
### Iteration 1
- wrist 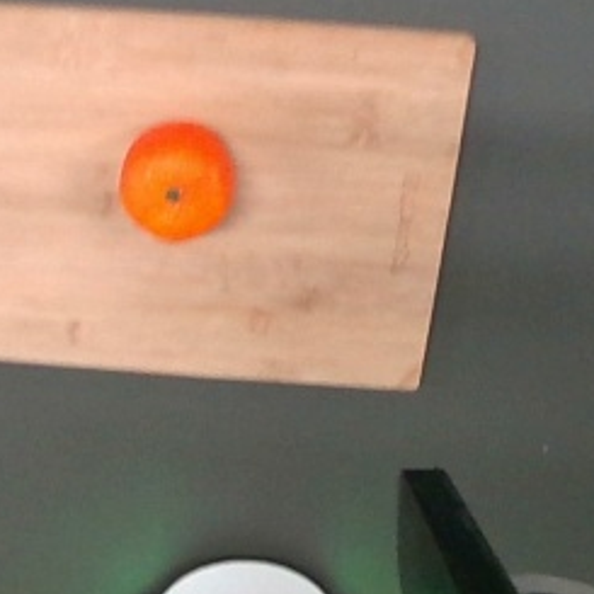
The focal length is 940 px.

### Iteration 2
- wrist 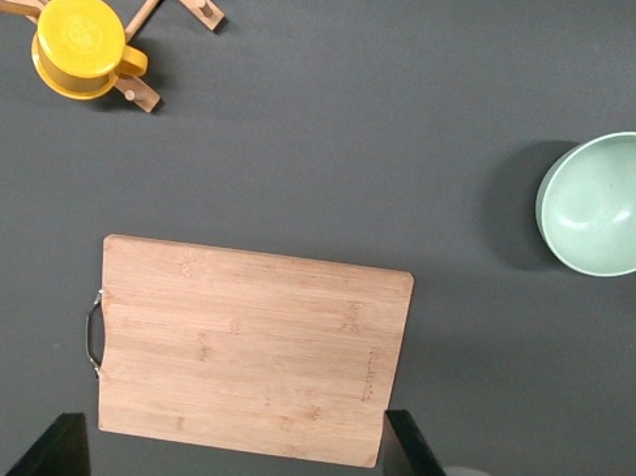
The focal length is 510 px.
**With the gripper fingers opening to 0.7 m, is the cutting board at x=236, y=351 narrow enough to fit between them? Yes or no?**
Yes

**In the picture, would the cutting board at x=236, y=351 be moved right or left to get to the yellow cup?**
Left

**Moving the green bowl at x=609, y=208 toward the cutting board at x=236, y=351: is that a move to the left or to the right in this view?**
Left

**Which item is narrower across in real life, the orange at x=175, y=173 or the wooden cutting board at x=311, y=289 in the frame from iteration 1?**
The orange

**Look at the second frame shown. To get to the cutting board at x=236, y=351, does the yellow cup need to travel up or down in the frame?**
Down

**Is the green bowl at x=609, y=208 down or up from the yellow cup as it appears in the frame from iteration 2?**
Down

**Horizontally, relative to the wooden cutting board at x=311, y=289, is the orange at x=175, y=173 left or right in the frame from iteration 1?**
Left

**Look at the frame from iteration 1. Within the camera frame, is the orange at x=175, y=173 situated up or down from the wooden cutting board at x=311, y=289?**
Up

